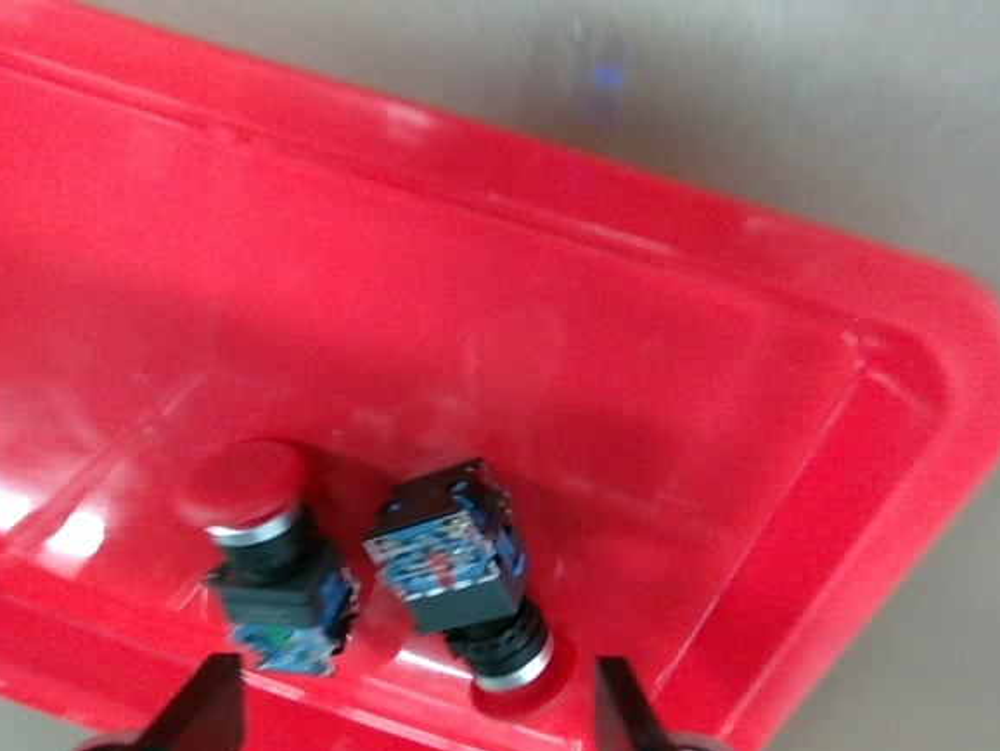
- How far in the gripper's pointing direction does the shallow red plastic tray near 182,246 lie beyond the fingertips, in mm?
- Around 37 millimeters
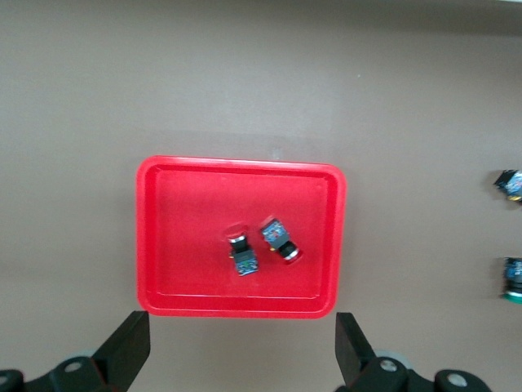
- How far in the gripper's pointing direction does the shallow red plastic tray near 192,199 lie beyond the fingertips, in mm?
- Around 366 millimeters
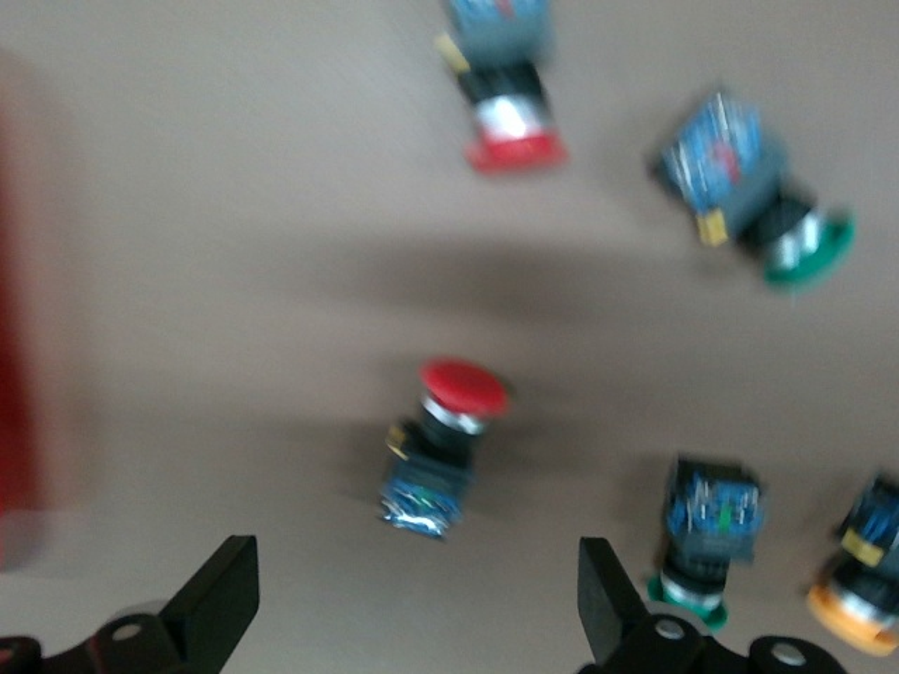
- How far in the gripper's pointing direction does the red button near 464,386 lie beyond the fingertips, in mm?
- Around 82 millimeters
